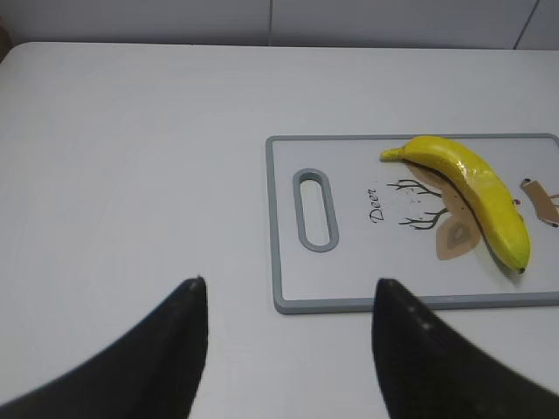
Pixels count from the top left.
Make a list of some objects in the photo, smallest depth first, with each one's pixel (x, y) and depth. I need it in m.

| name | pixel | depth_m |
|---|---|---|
| yellow banana | [505, 231] | 0.404 |
| gray cutting board | [396, 220] | 0.445 |

